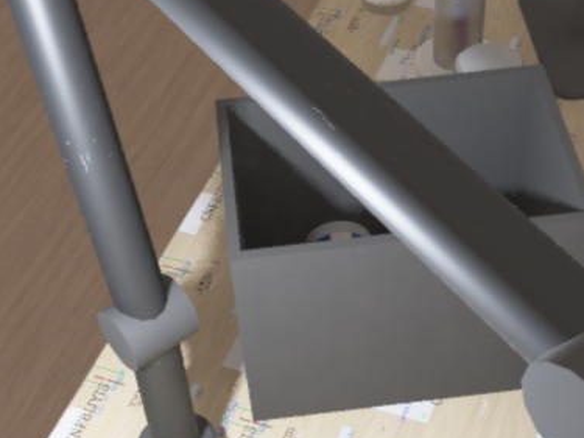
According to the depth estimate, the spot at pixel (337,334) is 1.05 metres from the camera.
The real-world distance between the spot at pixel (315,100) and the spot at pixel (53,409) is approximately 1.86 metres.
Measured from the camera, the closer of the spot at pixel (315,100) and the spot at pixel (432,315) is the spot at pixel (315,100).
